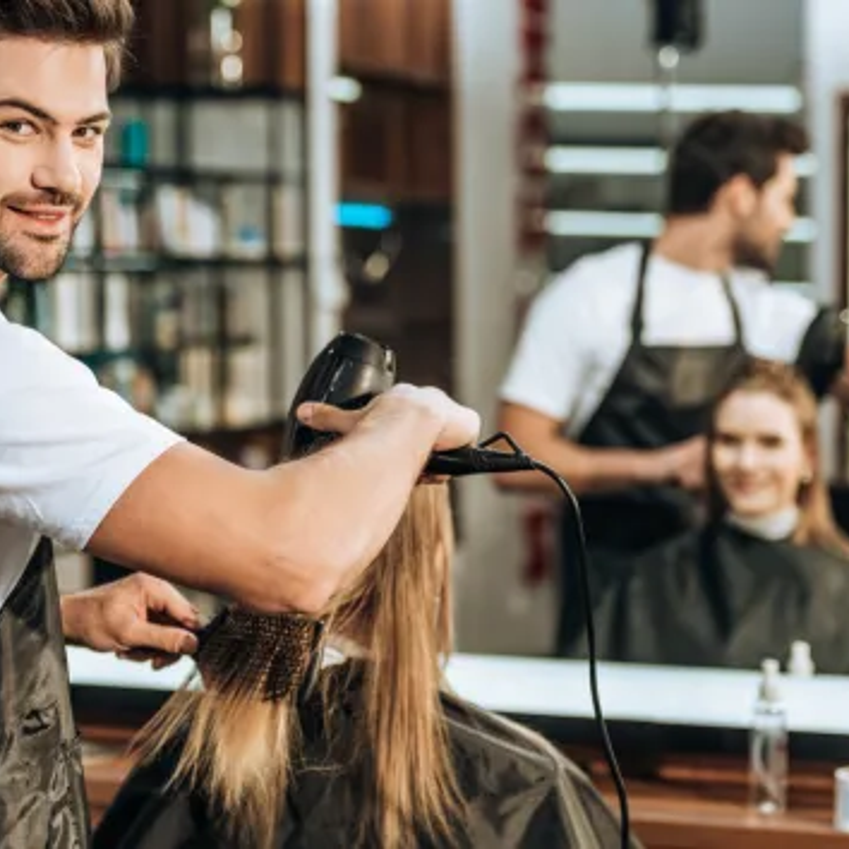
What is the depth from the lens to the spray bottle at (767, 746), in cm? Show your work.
Edge pixels: (771, 657), (766, 815)
Physical span parallel to the image plane ≈ 19.3 cm
Apparent span = sqrt((771 - 766)^2 + (815 - 657)^2) = 158 px
Focal length ≈ 2290 px
Depth = focal length * physical span / apparent span = 2290 * 19.3 / 158 = 279.7 cm
